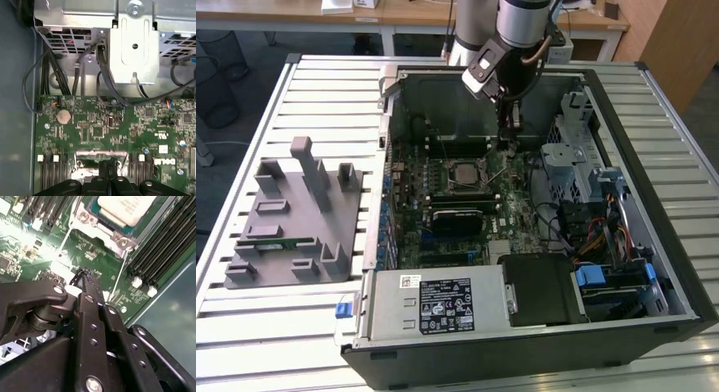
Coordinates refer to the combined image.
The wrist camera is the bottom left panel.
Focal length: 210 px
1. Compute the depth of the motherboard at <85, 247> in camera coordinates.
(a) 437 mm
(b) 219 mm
b
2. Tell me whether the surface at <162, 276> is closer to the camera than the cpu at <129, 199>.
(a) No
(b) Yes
a
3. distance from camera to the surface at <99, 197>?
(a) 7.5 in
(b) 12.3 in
a
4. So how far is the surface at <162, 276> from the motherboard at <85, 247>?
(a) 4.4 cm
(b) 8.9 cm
b
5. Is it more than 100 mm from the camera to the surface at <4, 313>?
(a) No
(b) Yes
a
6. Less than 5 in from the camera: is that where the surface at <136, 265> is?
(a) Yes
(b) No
b
